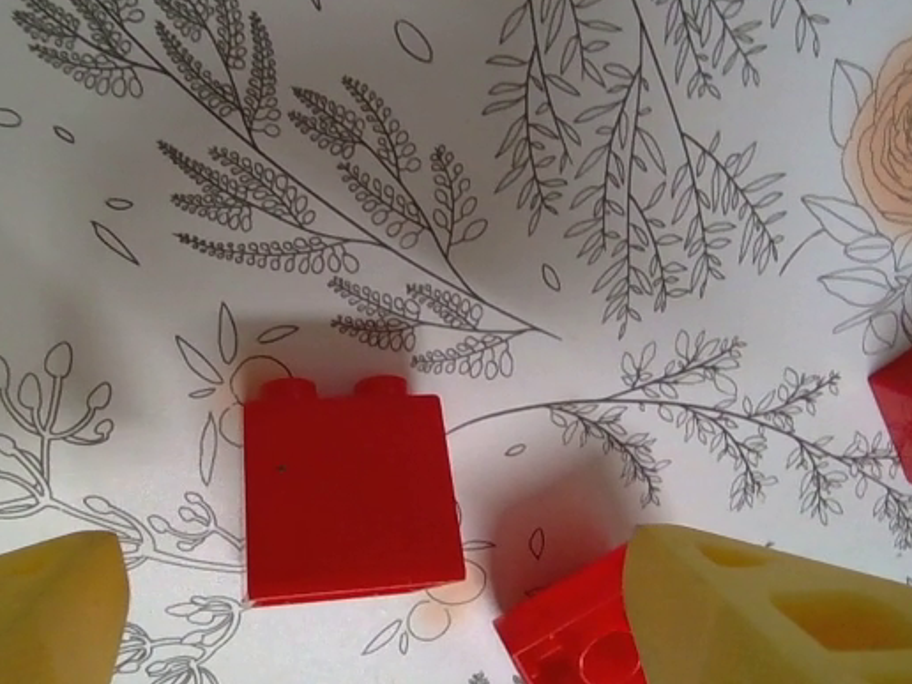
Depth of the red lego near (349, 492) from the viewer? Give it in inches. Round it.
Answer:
It's 4 in away.
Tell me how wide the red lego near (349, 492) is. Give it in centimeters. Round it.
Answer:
3 cm wide.
